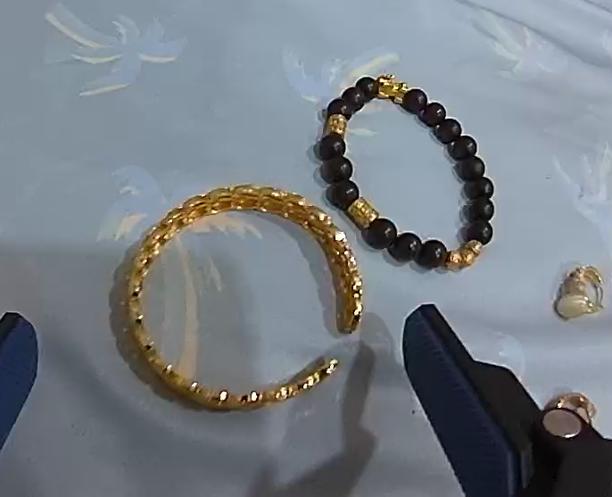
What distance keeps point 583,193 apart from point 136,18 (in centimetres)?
17.5

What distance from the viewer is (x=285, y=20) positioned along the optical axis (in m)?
0.189

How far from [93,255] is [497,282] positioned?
0.376ft

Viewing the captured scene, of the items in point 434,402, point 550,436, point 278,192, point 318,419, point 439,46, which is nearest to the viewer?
point 550,436

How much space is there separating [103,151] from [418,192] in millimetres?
95

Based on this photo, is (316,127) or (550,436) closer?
(550,436)

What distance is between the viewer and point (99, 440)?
0.373 feet

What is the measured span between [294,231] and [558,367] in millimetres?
89

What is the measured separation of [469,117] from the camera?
188 millimetres

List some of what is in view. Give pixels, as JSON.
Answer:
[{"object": "gold bangle", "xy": [239, 299]}]

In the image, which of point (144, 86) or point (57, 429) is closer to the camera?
point (57, 429)

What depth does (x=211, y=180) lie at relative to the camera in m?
0.151

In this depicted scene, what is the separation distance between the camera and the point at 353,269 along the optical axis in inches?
5.76

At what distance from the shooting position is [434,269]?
0.509ft

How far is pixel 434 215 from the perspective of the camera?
16.4 cm

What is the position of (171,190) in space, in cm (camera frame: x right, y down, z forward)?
(-3.7, -1.6, 14.6)

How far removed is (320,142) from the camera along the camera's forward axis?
166 millimetres

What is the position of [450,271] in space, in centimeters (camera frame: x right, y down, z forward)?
(4.2, 0.7, 15.7)
